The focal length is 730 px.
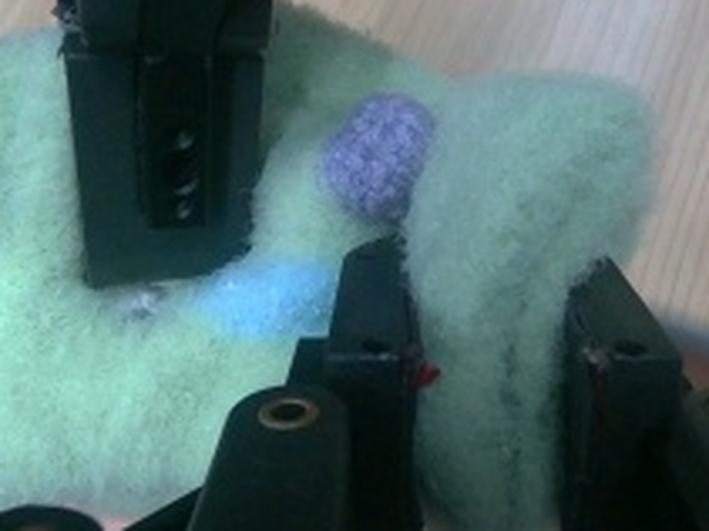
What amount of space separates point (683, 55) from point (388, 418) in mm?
222

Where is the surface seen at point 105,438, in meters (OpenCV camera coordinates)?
(-0.031, 0.022, 0.093)

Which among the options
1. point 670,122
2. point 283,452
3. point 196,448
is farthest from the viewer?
point 670,122

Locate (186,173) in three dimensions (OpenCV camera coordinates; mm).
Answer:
(-20, -11, 88)

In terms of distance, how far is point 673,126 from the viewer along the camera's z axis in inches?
9.51

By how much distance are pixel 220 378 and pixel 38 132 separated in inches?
1.87

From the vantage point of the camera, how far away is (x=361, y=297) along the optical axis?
8.5 centimetres

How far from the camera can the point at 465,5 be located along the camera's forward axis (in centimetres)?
29.3

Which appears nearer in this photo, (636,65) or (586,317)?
(586,317)

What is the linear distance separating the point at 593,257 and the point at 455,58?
0.711 ft

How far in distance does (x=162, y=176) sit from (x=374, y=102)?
0.029m

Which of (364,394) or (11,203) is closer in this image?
(364,394)

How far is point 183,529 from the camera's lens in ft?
0.219

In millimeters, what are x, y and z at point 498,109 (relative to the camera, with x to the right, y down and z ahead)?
(18, -19, 90)

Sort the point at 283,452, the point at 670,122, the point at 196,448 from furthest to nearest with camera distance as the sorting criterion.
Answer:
the point at 670,122 → the point at 196,448 → the point at 283,452

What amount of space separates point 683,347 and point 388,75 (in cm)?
16.5

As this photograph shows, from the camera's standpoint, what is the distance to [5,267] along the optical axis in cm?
11.0

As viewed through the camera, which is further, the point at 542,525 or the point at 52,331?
the point at 52,331

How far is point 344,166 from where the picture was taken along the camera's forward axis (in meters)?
0.094

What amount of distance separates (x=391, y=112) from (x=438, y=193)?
1.3cm

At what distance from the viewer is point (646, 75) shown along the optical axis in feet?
0.821

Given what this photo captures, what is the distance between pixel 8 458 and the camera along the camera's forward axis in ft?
0.346

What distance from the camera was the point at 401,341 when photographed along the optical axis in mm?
76
